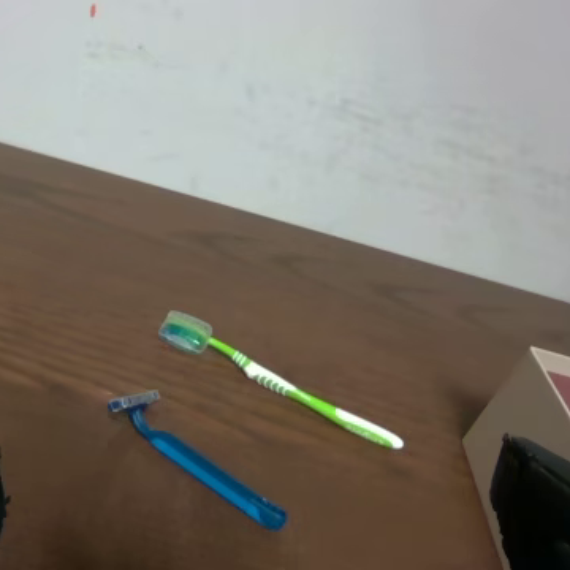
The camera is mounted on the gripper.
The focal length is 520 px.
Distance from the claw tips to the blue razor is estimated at 20.0 cm.
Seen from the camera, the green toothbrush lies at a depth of 37.4 cm.
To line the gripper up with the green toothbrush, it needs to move 3.6 cm to the left.
